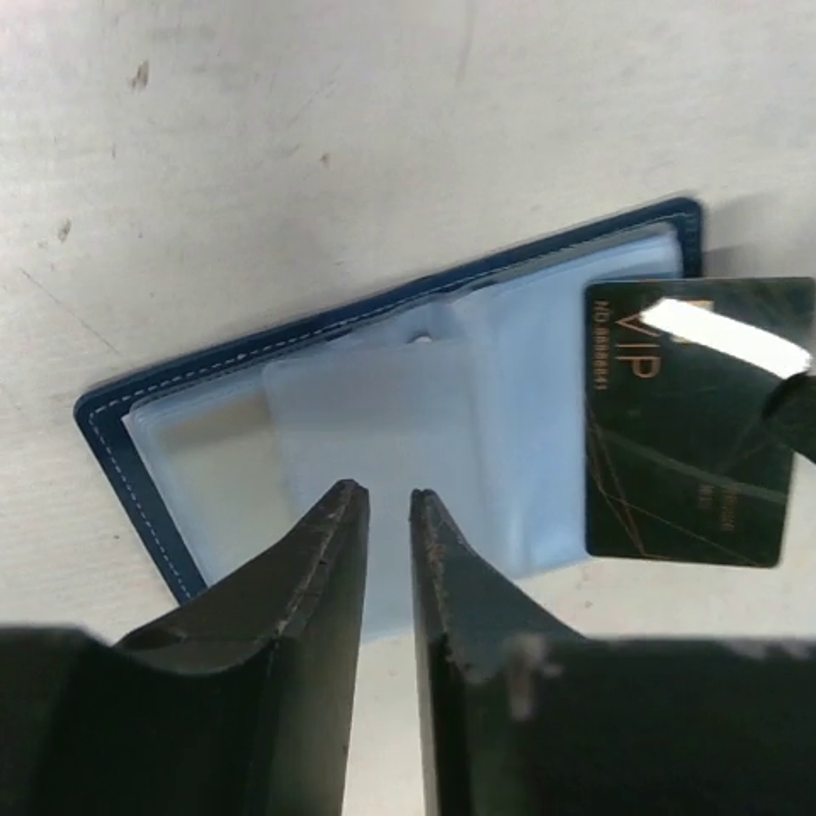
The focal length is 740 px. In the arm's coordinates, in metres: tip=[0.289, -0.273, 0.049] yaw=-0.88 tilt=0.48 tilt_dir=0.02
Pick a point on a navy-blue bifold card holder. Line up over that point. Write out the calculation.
Navy-blue bifold card holder: pixel (407, 391)
Spot straight below the gripper: (342, 409)
Offset right in the picture ≈ 0.017 m
Offset up in the picture ≈ 0.003 m
Picture right, in the arm's axes = (cos(yaw), sin(yaw)) = (cos(-0.88), sin(-0.88)) = (0.637, -0.771)
Picture up, in the arm's axes = (-sin(yaw), cos(yaw)) = (0.771, 0.637)
Move = offset right × picture right + offset up × picture up = 0.017 × (0.637, -0.771) + 0.003 × (0.771, 0.637) = (0.013, -0.011) m
Goal = tip + move = (0.289, -0.273) + (0.013, -0.011) = (0.302, -0.284) m
Length of the move = √(0.013² + (-0.011)²) = 0.017 m
Lined up to begin with (within 0.02 m)? 0.017 < 0.02, so yes
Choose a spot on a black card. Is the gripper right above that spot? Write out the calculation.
Black card: pixel (687, 466)
Spot straight below the gripper: (342, 409)
Offset right in the picture ≈ 0.089 m
Offset up in the picture ≈ -0.021 m
Picture right, in the arm's axes = (cos(yaw), sin(yaw)) = (cos(-0.88), sin(-0.88)) = (0.637, -0.771)
Picture up, in the arm's axes = (-sin(yaw), cos(yaw)) = (0.771, 0.637)
Move = offset right × picture right + offset up × picture up = 0.089 × (0.637, -0.771) + (-0.021) × (0.771, 0.637) = (0.041, -0.082) m
Goal = tip + move = (0.289, -0.273) + (0.041, -0.082) = (0.330, -0.355) m
Length of the move = √(0.041² + (-0.082)²) = 0.092 m
Lined up (within 0.02 m)? 0.092 ≥ 0.02, so no
